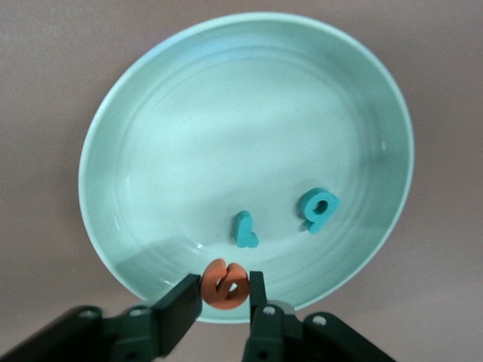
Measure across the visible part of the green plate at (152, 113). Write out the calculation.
Real size ~ 18.9 cm
Edge pixels: (83, 149), (412, 167)
Size in pixels = sqrt((412 - 83)**2 + (167 - 149)**2) = 329 px
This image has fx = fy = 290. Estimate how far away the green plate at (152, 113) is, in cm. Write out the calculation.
Depth = focal length * real size / size in pixels = 290 * 18.9 / 329 = 16.7 cm
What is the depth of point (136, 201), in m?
0.180
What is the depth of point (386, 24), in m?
0.171
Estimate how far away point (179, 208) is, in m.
0.191
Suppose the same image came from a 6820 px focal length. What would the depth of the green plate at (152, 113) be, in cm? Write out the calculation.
Depth = focal length * real size / size in pixels = 6820 * 18.9 / 329 = 391.8 cm
